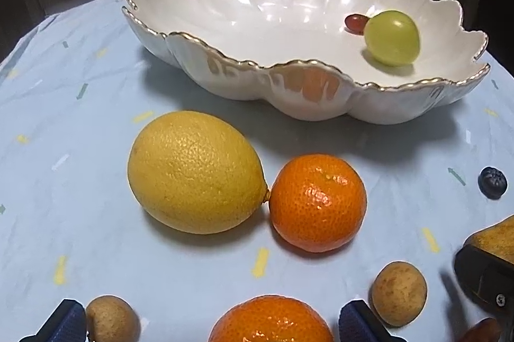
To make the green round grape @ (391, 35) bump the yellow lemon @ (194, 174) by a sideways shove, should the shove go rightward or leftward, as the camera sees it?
leftward

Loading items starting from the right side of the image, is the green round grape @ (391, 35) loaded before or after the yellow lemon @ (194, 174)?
before

